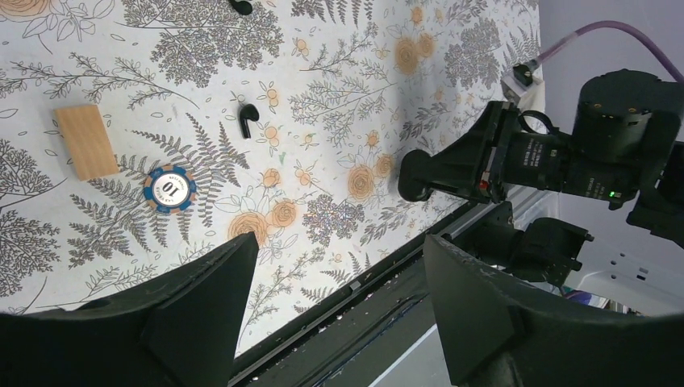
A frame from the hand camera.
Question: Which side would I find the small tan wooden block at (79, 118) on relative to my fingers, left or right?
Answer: It's left for the small tan wooden block at (79, 118).

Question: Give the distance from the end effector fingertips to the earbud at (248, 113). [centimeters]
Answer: I'd put it at 20.7 centimeters.

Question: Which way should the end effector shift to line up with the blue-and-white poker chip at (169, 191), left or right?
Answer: Left!

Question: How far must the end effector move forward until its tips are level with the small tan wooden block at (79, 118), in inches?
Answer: About 4.4 inches, forward only.

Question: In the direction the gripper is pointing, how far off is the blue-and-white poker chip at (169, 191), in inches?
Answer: Around 4.2 inches to go.

